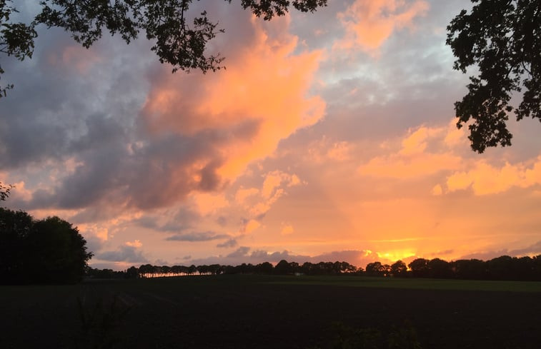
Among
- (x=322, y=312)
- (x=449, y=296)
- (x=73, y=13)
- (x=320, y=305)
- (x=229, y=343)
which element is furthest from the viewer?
(x=449, y=296)

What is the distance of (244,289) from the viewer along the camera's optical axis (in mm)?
74312

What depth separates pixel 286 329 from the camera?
22.8m

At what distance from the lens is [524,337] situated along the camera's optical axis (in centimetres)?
2045

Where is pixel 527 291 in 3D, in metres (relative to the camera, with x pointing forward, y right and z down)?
(68.81, 44.36, 20.21)

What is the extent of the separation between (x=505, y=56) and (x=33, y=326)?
28.6 m

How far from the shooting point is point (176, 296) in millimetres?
53781

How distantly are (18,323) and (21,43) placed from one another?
2427 cm

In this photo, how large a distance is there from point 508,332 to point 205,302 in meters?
29.5

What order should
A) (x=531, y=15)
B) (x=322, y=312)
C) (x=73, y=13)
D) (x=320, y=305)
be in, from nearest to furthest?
(x=73, y=13)
(x=531, y=15)
(x=322, y=312)
(x=320, y=305)

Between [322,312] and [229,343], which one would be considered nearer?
[229,343]

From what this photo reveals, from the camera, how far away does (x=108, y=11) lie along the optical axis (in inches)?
420

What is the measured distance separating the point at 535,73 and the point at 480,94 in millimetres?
1952

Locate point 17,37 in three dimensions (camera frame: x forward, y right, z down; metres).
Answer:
(8.46, -5.36, -2.91)

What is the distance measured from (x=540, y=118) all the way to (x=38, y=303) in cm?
4598

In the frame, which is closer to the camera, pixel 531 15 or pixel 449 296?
pixel 531 15

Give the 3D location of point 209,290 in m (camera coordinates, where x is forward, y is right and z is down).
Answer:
(68.88, -10.48, 20.10)

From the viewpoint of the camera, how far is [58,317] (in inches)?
1137

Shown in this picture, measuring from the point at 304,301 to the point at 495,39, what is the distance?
34853 millimetres

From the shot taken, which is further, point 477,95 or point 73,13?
point 477,95

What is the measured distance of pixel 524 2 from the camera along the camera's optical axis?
12.6 m

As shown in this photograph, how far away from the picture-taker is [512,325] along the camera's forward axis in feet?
82.6

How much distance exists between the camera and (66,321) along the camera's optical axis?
26.8 m
